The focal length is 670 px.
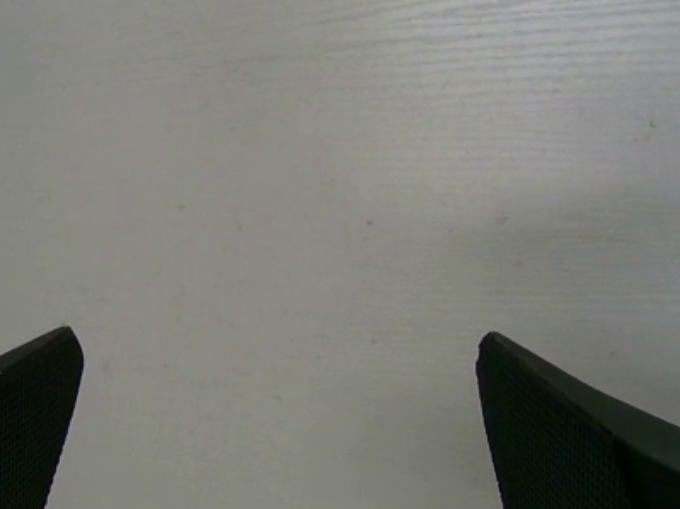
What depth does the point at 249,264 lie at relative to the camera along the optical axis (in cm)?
37.3

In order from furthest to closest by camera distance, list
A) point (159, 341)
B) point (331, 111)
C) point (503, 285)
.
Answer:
point (159, 341) > point (331, 111) > point (503, 285)

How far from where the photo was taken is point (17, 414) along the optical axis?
115mm

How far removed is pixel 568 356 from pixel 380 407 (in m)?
0.099

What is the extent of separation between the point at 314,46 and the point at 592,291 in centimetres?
18.0

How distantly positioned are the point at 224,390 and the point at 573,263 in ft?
0.683

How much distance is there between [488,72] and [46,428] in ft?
0.822

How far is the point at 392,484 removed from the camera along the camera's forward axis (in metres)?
0.356

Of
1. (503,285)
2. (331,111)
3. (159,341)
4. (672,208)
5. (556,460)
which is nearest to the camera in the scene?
(556,460)

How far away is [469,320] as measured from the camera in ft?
1.079

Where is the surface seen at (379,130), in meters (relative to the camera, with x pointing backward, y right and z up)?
(-0.334, 0.019, 0.061)

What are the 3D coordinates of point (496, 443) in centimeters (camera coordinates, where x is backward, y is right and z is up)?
(-13.6, 3.2, -3.8)

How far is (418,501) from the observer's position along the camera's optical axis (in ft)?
1.155

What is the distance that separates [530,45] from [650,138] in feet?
0.215

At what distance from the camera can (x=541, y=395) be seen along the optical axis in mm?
111

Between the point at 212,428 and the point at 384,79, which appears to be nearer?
the point at 384,79

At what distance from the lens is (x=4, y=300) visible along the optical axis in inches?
17.91

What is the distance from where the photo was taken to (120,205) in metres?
0.404

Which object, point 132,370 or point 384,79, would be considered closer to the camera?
point 384,79

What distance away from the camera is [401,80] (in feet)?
1.071

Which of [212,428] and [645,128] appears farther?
[212,428]

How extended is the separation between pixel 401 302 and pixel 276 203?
0.086m

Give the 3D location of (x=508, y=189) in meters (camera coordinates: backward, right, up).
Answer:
(-0.314, 0.078, 0.030)
